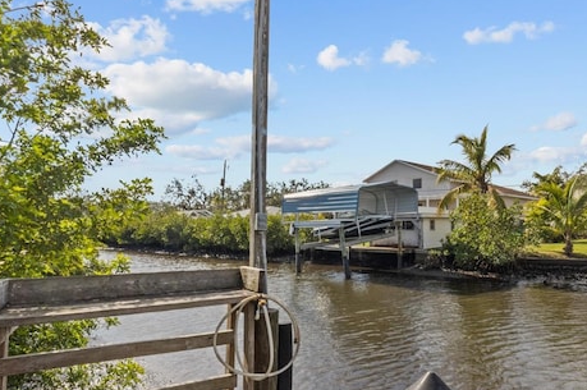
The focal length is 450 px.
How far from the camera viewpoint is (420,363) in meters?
7.34

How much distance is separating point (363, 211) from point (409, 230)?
2.49 metres

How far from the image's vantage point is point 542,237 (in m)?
23.8

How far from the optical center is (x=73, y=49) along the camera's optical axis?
4.55 m

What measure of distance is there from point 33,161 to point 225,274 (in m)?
1.79

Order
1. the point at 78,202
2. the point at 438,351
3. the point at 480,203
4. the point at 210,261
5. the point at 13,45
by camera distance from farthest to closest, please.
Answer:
the point at 210,261
the point at 480,203
the point at 438,351
the point at 78,202
the point at 13,45

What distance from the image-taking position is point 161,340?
2.85 m

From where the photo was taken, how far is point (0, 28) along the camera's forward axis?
10.8 feet

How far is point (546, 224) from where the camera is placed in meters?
21.0

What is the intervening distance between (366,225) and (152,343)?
1785cm

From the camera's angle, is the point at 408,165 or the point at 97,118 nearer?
the point at 97,118

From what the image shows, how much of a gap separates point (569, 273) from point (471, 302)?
6.33 meters

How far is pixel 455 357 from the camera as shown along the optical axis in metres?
7.59

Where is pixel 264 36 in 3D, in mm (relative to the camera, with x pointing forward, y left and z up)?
(3724, 225, 1270)

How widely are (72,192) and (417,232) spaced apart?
60.7 ft

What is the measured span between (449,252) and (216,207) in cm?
4051

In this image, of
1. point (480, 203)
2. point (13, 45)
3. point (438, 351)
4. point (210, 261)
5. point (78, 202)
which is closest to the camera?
point (13, 45)

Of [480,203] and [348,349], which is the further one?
[480,203]

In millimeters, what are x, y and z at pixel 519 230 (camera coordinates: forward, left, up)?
(16930, -8971, -1417)

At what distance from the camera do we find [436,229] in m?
21.5

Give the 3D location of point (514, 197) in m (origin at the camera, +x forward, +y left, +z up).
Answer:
(29.14, -15.01, -0.18)

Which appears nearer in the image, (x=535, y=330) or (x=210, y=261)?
(x=535, y=330)

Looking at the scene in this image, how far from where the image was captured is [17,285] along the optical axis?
2.71 meters
